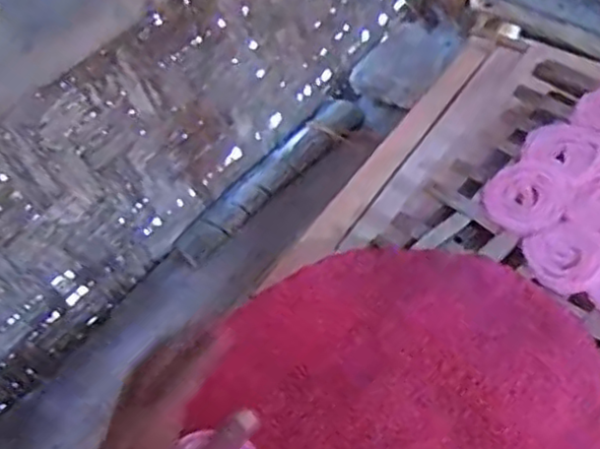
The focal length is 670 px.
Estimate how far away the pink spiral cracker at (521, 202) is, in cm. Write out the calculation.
Edge pixels: (481, 193), (573, 193)
Real size ≈ 8.5 cm
Size in the image = 573 − 481 = 92 px
Distance from the camera = focal length × real size / size in the image = 670 × 8.5 / 92 = 61.9 cm
